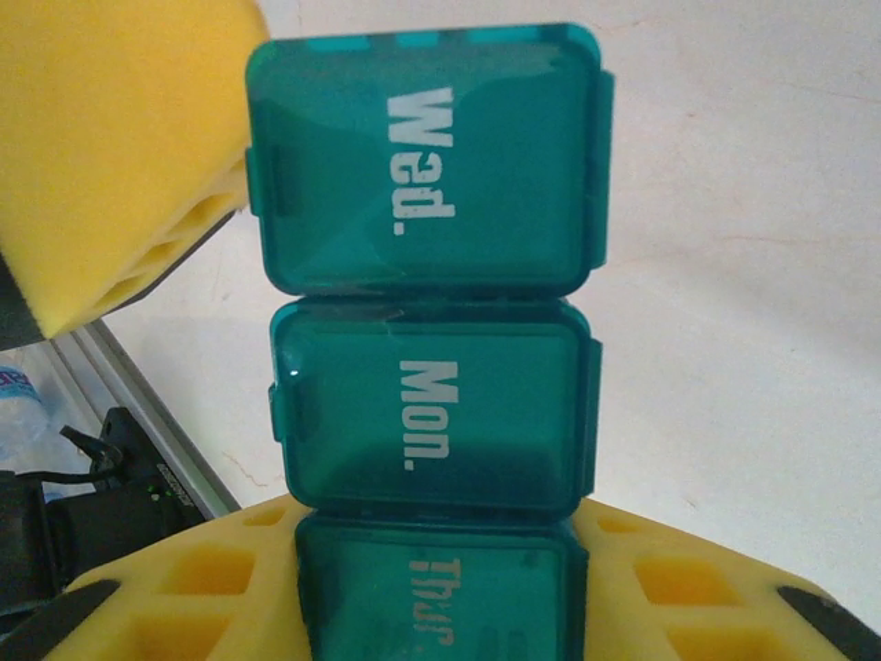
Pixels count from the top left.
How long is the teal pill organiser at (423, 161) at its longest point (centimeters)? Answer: It's 4.1 cm long.
